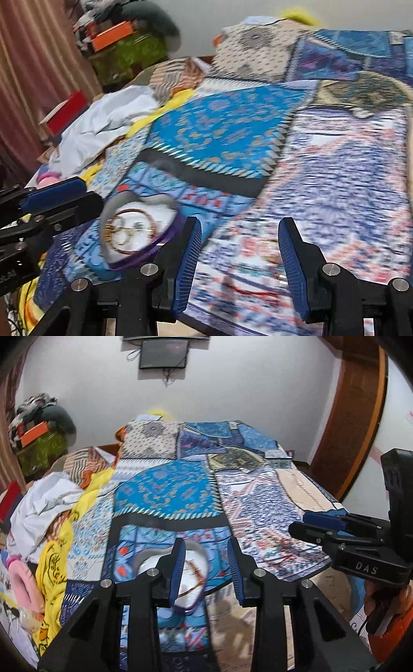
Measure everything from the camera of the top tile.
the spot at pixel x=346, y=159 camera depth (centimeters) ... 19.9
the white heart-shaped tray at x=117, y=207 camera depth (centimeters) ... 27.4
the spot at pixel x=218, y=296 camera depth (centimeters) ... 15.5
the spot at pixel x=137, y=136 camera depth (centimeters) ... 40.1
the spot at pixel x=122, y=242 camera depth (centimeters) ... 23.3
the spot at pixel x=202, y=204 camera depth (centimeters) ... 27.5
